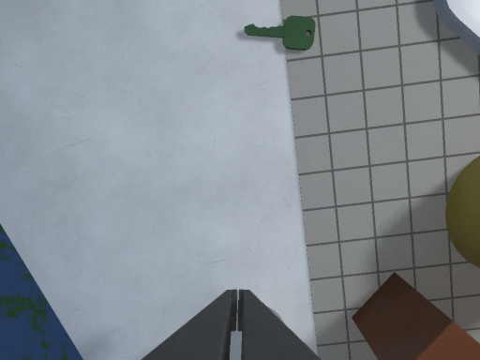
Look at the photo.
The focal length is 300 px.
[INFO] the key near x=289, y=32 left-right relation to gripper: right
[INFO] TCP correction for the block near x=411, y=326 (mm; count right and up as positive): 100, -29
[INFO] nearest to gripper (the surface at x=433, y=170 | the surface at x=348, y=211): surface at x=348, y=211
